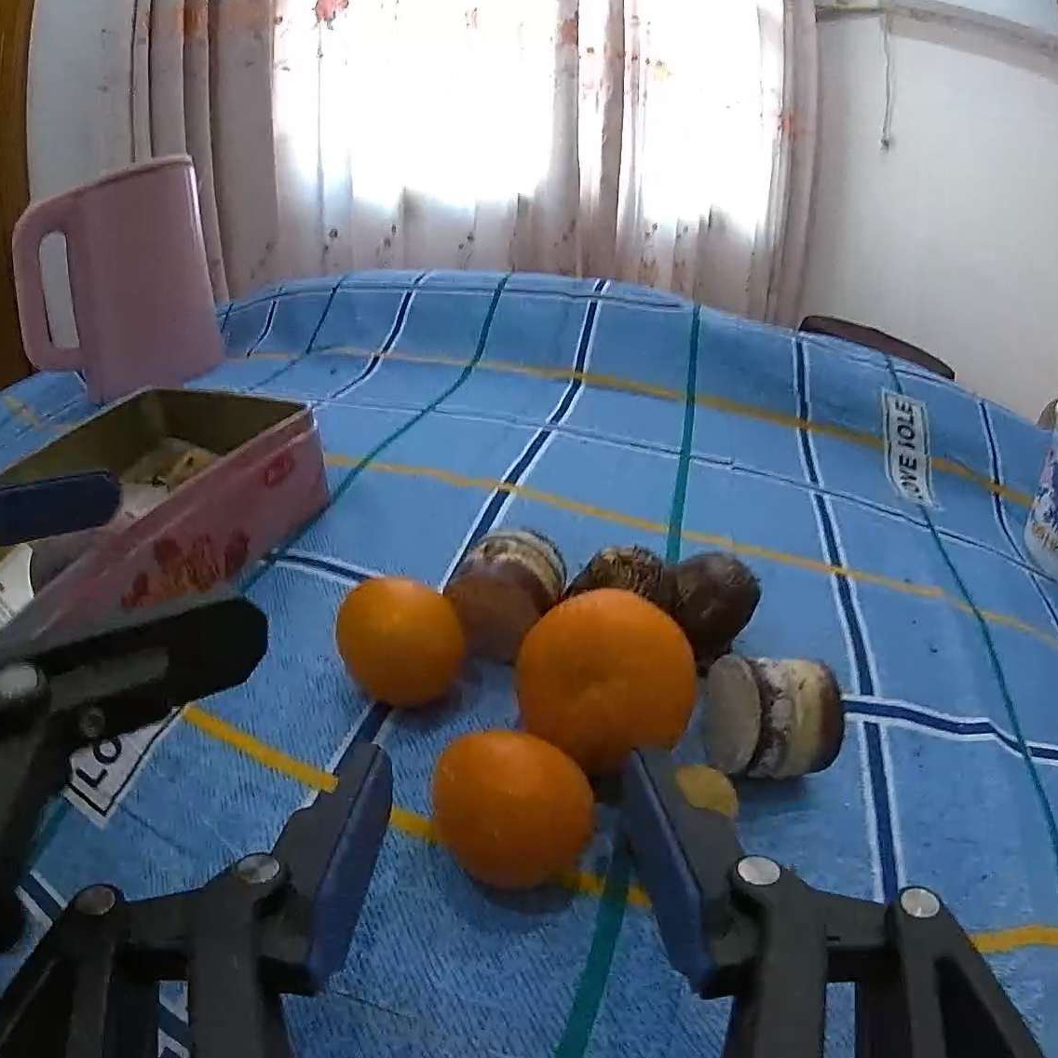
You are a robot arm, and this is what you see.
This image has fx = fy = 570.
<question>Which way should the pink jug slide to get farther from the centre of the photo, left or right?</question>
<answer>left</answer>
<question>Shove the pink jug away from the smallest orange at (400, 642): does it go left or right in this picture?</question>
<answer>left</answer>
<question>Pulled directly away from the camera, would the pink jug lead the way ahead of the smallest orange at (400, 642)?</question>
<answer>yes</answer>
